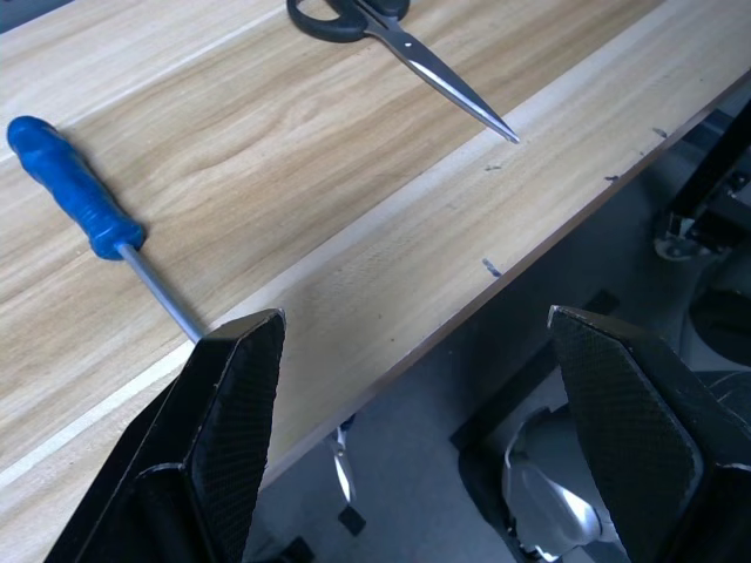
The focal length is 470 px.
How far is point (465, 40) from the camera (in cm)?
23.4
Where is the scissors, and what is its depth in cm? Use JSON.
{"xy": [364, 18], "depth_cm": 23.9}
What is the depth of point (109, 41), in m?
0.259
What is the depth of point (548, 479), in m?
0.339
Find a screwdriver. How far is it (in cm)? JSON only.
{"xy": [48, 157], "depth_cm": 19.2}
